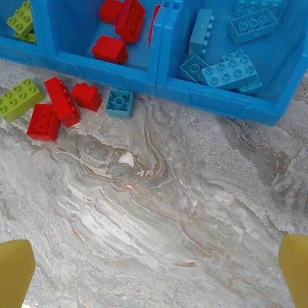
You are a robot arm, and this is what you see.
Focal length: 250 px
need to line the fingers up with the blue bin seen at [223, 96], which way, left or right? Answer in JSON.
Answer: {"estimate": "right"}
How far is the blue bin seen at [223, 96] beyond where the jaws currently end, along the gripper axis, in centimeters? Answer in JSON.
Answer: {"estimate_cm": 22.6}
